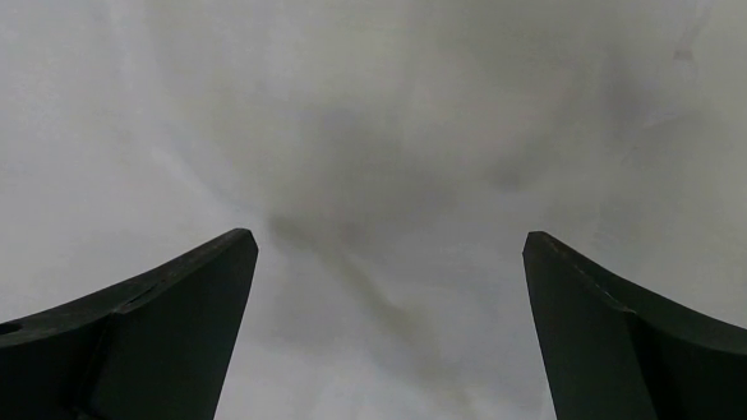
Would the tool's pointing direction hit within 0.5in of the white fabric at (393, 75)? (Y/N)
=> N
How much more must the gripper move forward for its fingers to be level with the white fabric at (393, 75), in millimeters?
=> Roughly 45mm
